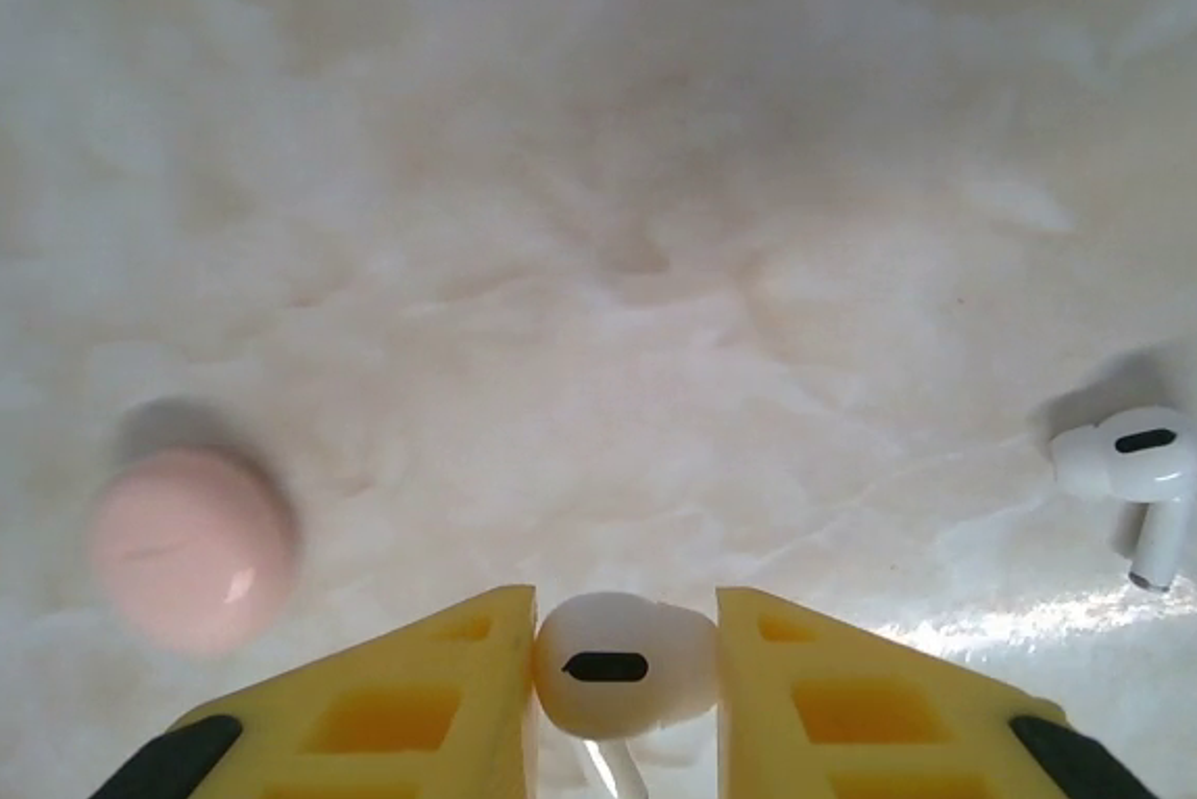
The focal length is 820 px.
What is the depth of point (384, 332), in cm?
17.8
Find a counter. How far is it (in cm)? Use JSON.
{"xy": [582, 124], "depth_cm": 15.6}
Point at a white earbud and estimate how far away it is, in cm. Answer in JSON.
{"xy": [655, 676], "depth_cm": 8.5}
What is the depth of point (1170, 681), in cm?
14.9
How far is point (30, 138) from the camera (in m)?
0.193
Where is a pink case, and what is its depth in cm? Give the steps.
Location: (192, 547)
Endpoints: (132, 461), (261, 627)
Apparent size = √((261 - 132)² + (627 - 461)²) = 210 px
True size ≈ 4.8 cm
Depth = focal length × true size / apparent size = 820 × 4.8 / 210 = 18.7 cm
